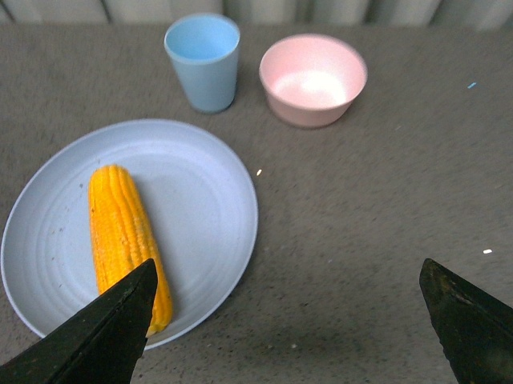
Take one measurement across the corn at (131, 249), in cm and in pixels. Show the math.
Real size: about 4.9 cm
Endpoints: (94, 260), (155, 243)
Apparent size = sqrt((155 - 94)^2 + (260 - 243)^2) = 63 px
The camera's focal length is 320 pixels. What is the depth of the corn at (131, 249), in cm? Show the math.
Depth = focal length * real size / apparent size = 320 * 4.9 / 63 = 24.9 cm
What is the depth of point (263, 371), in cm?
25.4
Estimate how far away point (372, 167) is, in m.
0.347
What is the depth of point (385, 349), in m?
0.261
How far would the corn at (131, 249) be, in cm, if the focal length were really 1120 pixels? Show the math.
Depth = focal length * real size / apparent size = 1120 * 4.9 / 63 = 87.1 cm
